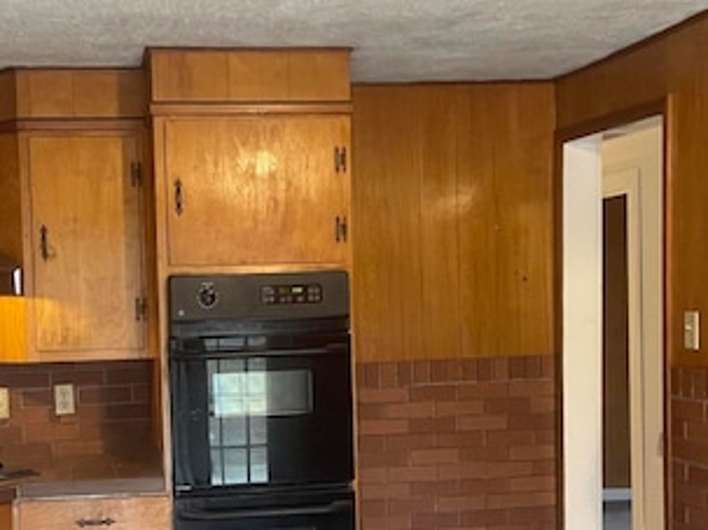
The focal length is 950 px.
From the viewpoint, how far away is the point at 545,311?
3876mm

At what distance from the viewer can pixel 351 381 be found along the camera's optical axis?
10.2 feet

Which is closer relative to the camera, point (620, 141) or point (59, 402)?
point (59, 402)

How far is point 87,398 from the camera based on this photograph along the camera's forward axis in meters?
3.49

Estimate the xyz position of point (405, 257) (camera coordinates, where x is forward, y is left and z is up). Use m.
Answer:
(3.74, -0.19, 0.02)

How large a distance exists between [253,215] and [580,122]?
4.56ft

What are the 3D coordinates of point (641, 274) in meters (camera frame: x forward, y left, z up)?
(5.07, -1.43, -0.06)

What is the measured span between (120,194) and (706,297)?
1.90 metres

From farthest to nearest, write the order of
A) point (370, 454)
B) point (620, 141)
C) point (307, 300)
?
point (620, 141)
point (370, 454)
point (307, 300)

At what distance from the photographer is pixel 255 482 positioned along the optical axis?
2994 millimetres

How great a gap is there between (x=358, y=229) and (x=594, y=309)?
979mm

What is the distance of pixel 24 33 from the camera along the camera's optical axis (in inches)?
109

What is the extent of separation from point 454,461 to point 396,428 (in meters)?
0.27

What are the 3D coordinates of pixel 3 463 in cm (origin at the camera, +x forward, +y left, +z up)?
(326, 127, -72)

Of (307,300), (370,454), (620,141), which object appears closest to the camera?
(307,300)

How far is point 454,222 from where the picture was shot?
149 inches

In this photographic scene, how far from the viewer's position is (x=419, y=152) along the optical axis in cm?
378

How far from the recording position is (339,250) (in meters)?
3.13

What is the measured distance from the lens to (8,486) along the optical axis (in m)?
2.79

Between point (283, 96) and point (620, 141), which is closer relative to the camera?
point (283, 96)

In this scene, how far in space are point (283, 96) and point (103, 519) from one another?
1.47 meters

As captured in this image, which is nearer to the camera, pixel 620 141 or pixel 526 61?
pixel 526 61

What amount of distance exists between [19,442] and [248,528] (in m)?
1.02
